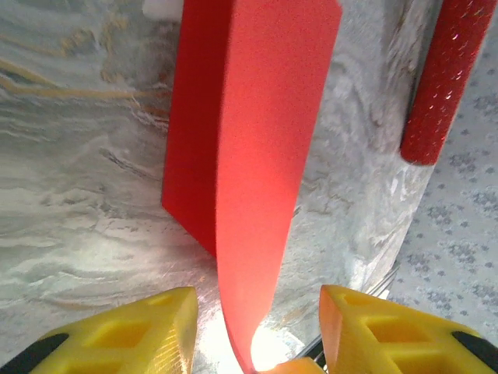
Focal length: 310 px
The remaining forward travel before the fingers are even with the red strip at pixel x=464, y=19 is 21.8 cm.
Lining my fingers up with the red strip at pixel x=464, y=19 takes a sideways move of 17.1 cm to the right.
The up/down move of the end effector in its own frame that lines it up with the red strip at pixel x=464, y=19 is 8.9 cm up.
